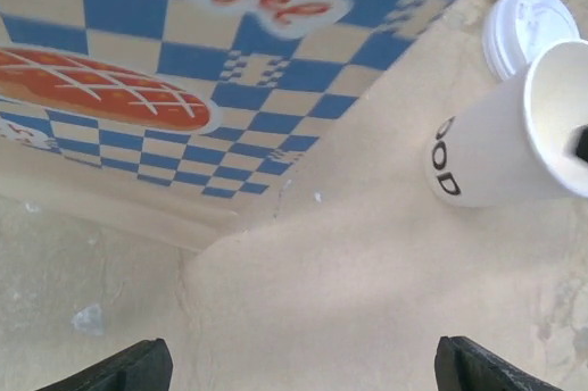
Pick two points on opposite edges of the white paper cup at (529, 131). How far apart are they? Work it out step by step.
True span: about 7.0 cm
Edges: (525, 70), (534, 199)
Apparent span = sqrt((534 - 525)^2 + (199 - 70)^2) = 129 px
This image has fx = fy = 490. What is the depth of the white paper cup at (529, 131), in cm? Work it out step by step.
Distance = focal length * true span / apparent span = 490 * 7.0 / 129 = 26.6 cm
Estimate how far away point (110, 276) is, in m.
0.26
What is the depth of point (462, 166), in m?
0.31
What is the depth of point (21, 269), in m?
0.25
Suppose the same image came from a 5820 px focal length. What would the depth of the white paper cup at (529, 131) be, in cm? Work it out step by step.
Distance = focal length * true span / apparent span = 5820 * 7.0 / 129 = 315.8 cm
